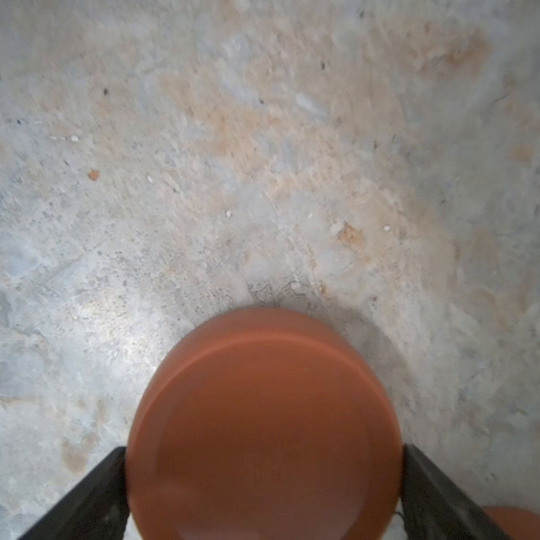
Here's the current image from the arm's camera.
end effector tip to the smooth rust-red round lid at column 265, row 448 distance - 1.6 centimetres
